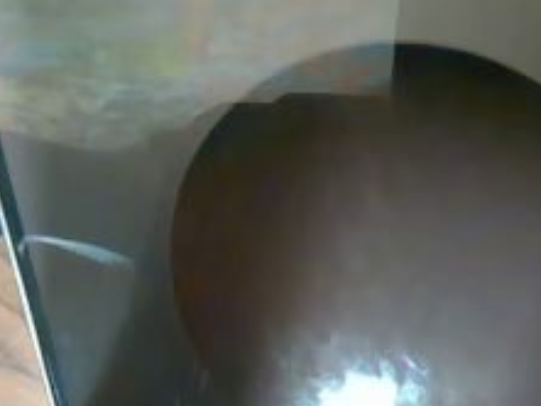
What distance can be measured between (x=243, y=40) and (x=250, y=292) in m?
0.024

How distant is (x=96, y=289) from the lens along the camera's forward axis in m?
0.082

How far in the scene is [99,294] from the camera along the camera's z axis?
82mm

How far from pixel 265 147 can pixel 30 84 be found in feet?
0.070

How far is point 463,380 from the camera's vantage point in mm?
76

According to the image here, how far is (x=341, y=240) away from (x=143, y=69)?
0.90 inches

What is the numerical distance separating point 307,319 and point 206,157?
18 mm

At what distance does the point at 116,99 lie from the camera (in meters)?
0.076

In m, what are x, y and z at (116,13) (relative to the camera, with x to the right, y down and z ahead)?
(-0.013, -0.016, 0.073)

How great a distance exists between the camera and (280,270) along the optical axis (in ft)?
0.253

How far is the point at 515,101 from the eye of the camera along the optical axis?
6.7 centimetres

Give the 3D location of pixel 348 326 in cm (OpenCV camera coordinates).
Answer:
(0.8, 1.2, 7.7)

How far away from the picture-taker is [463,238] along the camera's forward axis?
72 mm

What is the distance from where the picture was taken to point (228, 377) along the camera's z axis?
8.2 cm

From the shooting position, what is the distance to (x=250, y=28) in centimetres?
7.1

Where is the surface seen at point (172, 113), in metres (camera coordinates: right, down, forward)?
(-0.008, -0.008, 0.075)
